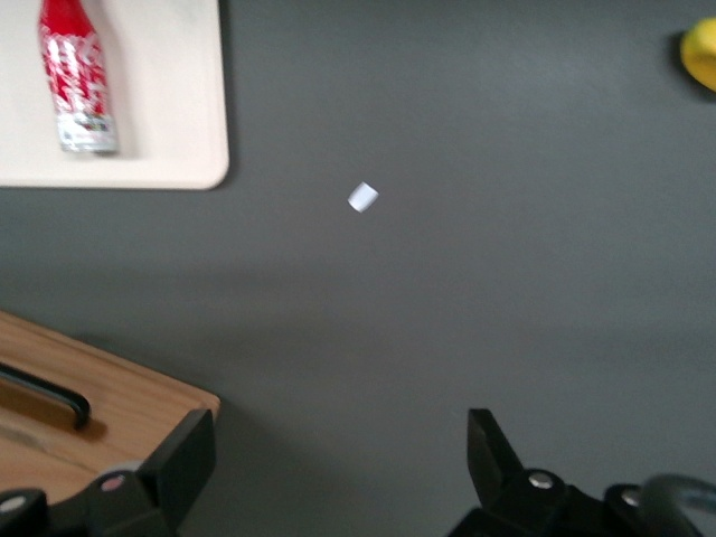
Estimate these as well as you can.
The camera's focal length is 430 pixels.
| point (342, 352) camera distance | 20.9 in |
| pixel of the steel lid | not in frame |
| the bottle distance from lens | 17.5 in |
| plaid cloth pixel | no plaid cloth visible |
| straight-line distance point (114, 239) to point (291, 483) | 15.4 in |
